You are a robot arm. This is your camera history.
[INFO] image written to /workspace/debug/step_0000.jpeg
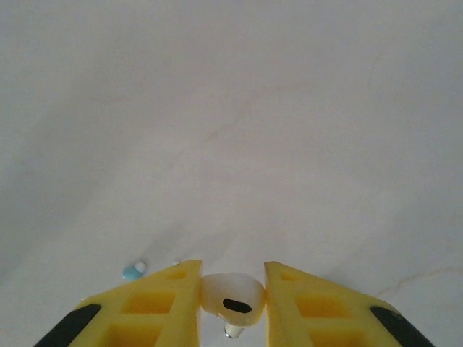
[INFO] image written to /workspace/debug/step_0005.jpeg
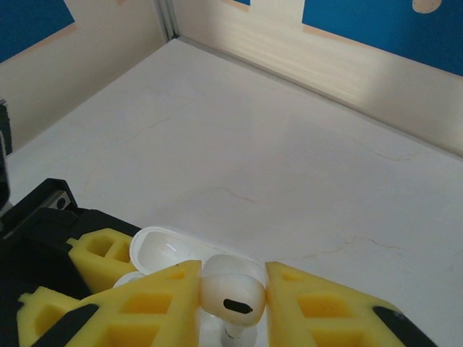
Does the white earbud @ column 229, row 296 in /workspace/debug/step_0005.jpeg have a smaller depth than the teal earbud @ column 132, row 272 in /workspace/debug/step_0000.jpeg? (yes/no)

yes

